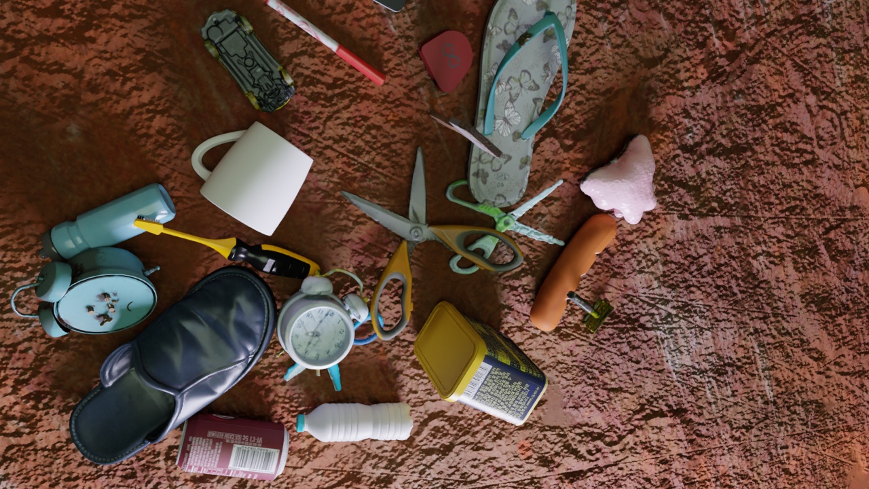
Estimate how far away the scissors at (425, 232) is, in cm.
71.1
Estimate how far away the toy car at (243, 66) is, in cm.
61.1
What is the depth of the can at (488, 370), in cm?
71.9
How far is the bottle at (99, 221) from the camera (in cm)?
61.5
